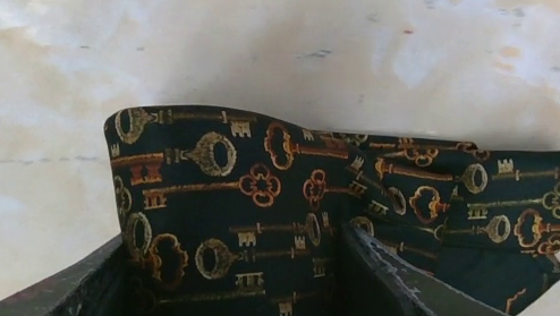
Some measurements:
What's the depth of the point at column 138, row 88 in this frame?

16 centimetres.

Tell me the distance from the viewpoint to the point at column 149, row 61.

16 centimetres.

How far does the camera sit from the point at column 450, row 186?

16 centimetres.

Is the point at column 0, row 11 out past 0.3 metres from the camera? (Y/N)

N.

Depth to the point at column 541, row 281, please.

17 centimetres.

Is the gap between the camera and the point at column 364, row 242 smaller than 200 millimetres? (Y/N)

Y.

